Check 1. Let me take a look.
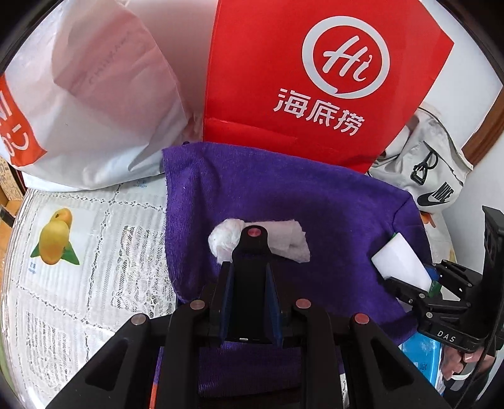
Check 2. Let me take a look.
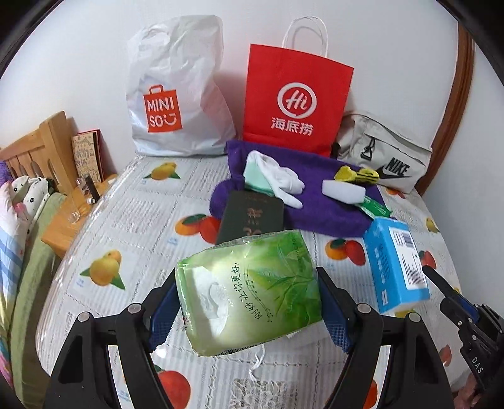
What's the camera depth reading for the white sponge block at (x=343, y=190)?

332 mm

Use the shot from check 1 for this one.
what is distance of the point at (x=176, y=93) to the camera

147 mm

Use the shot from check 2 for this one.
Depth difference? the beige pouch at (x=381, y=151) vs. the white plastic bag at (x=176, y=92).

114 mm

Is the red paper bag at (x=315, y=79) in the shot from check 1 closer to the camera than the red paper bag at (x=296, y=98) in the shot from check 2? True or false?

True

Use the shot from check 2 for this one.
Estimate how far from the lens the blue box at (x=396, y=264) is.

219 mm

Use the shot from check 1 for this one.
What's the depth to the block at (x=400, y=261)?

159 mm

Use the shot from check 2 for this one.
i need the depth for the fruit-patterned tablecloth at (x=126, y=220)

289 mm

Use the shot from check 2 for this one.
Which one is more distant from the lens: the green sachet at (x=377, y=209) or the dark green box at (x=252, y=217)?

The green sachet

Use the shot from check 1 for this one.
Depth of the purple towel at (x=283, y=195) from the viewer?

203 mm

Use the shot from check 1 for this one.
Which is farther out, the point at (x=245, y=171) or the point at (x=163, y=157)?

The point at (x=245, y=171)

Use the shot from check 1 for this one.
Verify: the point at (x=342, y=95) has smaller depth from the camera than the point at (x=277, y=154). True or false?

True

